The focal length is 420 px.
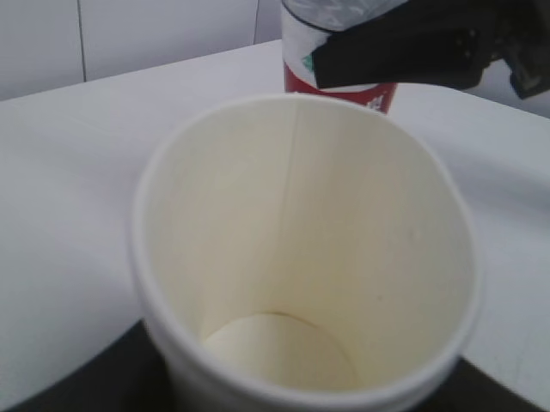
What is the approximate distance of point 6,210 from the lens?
233mm

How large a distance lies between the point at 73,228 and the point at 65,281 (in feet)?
0.134

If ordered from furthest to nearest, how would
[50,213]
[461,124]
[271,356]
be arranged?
[461,124]
[50,213]
[271,356]

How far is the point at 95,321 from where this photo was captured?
0.595ft

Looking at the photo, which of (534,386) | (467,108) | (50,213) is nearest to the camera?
(534,386)

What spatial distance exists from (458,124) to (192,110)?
301 mm

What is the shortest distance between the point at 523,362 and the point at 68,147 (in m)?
0.304

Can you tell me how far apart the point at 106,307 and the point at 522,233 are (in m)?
0.276

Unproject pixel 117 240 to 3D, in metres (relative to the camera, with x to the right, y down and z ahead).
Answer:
(-0.084, 0.026, 0.226)

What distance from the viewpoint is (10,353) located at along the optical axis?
163mm

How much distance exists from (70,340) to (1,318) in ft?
0.102

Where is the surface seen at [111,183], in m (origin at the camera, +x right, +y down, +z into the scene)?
(-0.105, -0.006, 0.272)

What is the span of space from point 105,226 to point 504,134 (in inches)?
17.36

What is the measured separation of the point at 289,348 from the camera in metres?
0.153

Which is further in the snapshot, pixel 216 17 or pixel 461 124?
pixel 216 17

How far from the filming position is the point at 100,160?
0.293 metres

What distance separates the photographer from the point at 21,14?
1.137 feet

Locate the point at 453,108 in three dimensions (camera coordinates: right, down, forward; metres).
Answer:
(0.226, -0.106, 0.539)

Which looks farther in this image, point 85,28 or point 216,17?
point 216,17

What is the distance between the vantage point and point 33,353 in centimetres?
16.5

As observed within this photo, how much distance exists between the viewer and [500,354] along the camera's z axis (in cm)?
20.3

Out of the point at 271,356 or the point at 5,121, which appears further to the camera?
the point at 5,121

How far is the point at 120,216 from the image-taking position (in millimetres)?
244
